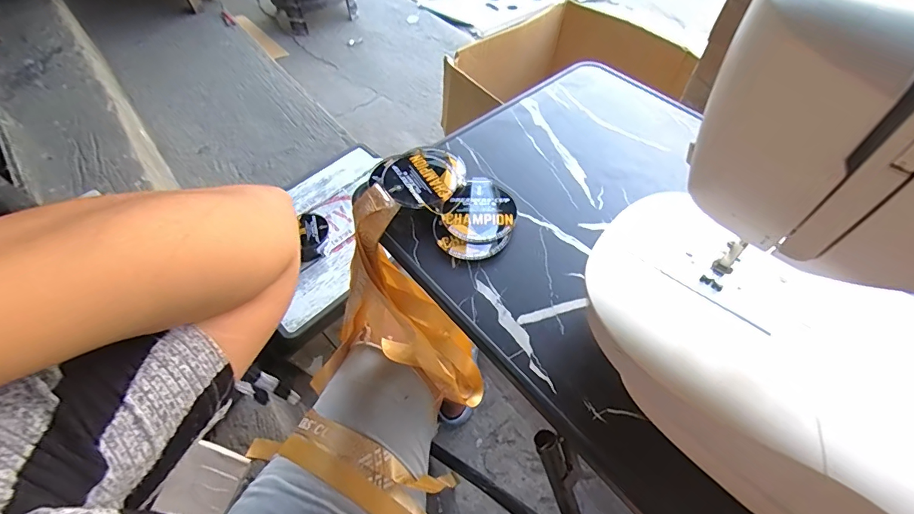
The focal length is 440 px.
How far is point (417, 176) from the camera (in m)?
0.445
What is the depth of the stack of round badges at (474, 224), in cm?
43.5
